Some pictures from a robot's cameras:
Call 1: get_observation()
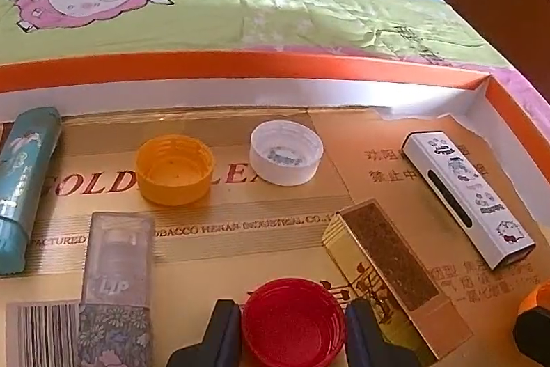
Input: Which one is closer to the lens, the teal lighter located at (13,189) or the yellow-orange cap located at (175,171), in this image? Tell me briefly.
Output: Closer: the teal lighter
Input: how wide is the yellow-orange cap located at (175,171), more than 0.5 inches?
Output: yes
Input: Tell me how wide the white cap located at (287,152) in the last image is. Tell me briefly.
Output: Somewhere near 1.2 inches.
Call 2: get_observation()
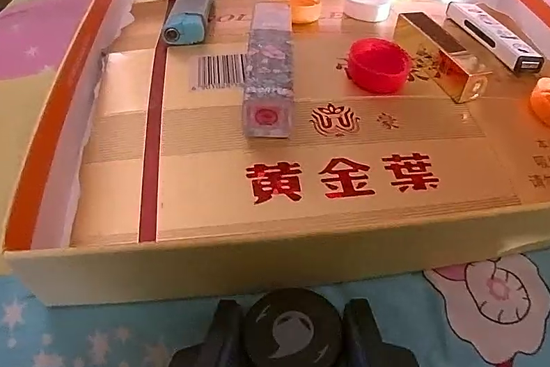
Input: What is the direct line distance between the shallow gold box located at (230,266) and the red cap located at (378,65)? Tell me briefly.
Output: About 5.2 inches, straight-line.
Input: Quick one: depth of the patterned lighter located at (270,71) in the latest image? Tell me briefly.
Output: Looks like 6.6 inches.
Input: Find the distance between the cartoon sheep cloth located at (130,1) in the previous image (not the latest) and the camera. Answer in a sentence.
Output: It's roughly 10.4 inches from the lens.
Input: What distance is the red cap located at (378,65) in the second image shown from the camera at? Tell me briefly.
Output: Estimated at 7.9 inches.
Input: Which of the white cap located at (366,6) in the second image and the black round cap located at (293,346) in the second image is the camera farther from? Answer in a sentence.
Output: I think the white cap.
